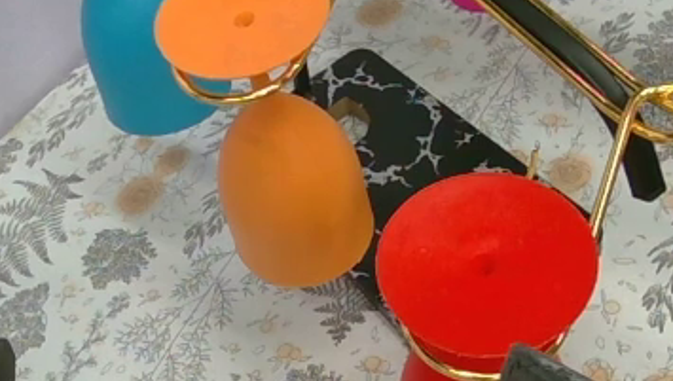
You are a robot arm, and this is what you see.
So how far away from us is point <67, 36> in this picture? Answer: Depth: 0.769 metres.
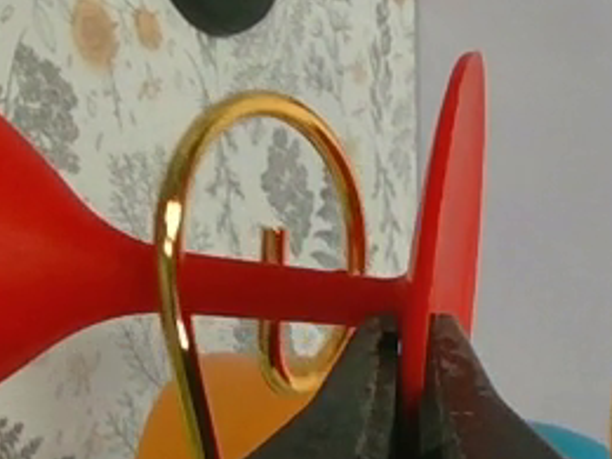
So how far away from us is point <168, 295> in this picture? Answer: Depth: 0.151 metres.
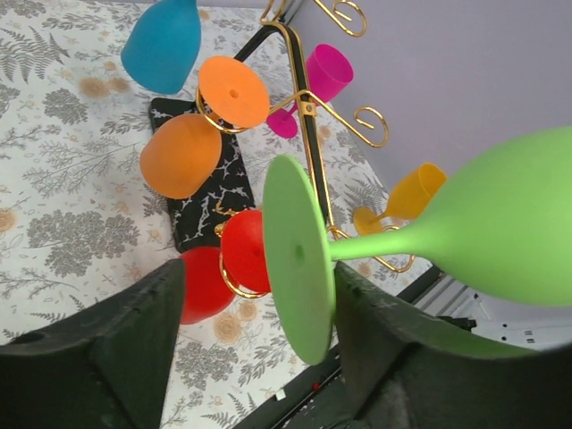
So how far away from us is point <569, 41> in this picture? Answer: Depth: 0.642 metres.
